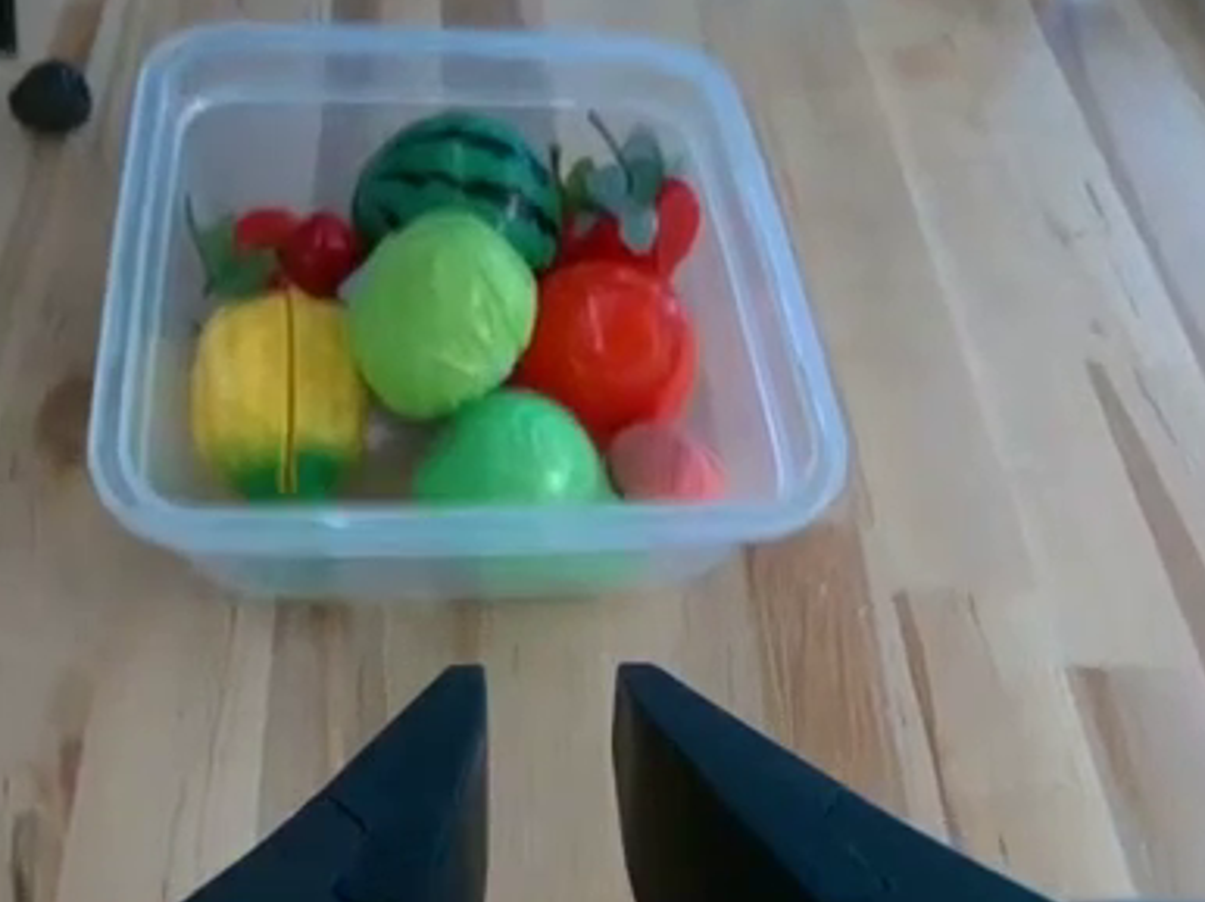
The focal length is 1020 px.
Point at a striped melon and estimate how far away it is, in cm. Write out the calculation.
Position in the image: (460, 160)
Opposite edges: (368, 169), (559, 199)
Size in pixels = √((559 - 368)² + (199 - 169)²) = 193 px
Real size ≈ 5.5 cm
Depth = focal length × real size / size in pixels = 1020 × 5.5 / 193 = 29.1 cm
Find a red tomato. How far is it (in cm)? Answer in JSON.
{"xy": [607, 363], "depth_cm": 27.6}
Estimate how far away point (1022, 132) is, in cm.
42.2
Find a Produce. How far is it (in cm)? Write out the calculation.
Position in the image: (279, 394)
Opposite edges: (191, 393), (363, 393)
Size in pixels = 363 - 191 = 172 px
Real size ≈ 4.4 cm
Depth = focal length × real size / size in pixels = 1020 × 4.4 / 172 = 26.1 cm
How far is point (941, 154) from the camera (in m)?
0.409
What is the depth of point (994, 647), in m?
0.295
